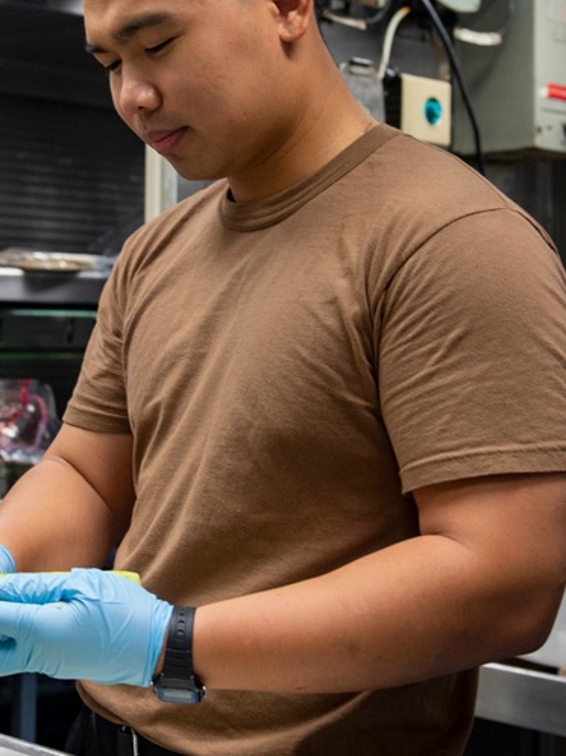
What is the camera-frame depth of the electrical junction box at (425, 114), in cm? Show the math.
Edge pixels: (425, 76), (425, 142)
Physical size parallel to the image plane ≈ 14.4 cm
Apparent size = 142 − 76 = 66 px
Focal length ≈ 1340 px
Distance from the camera = focal length × physical size ÷ apparent size = 1340 × 14.4 ÷ 66 = 292.4 cm
